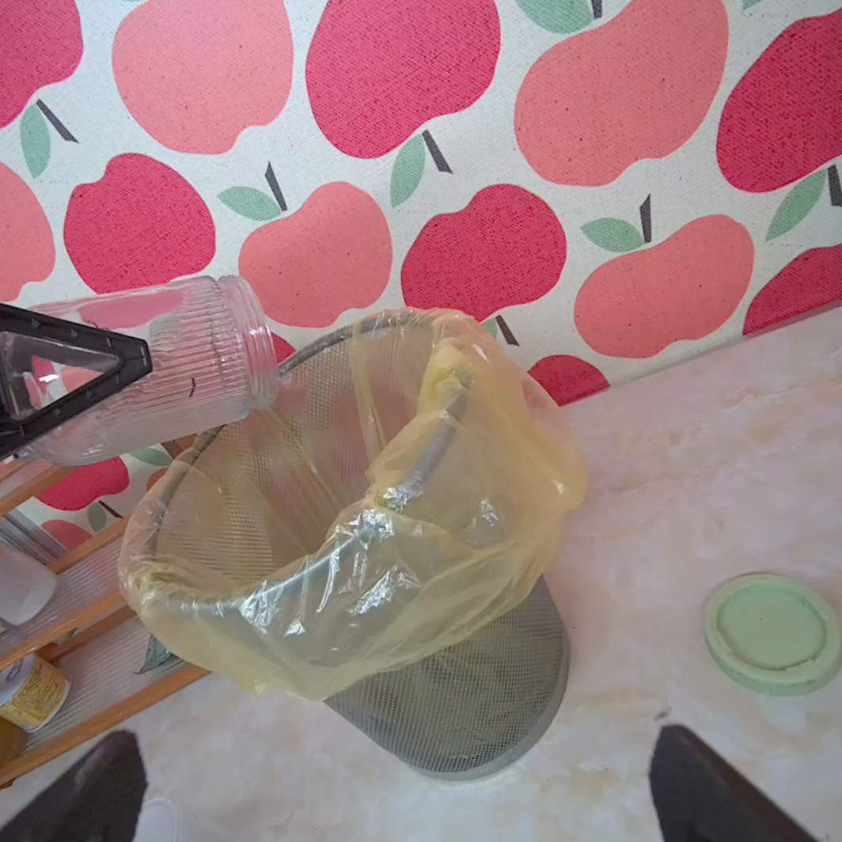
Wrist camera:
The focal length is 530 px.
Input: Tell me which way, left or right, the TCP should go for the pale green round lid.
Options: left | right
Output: right
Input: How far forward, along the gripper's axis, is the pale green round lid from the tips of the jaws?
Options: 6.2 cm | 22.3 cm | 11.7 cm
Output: 22.3 cm
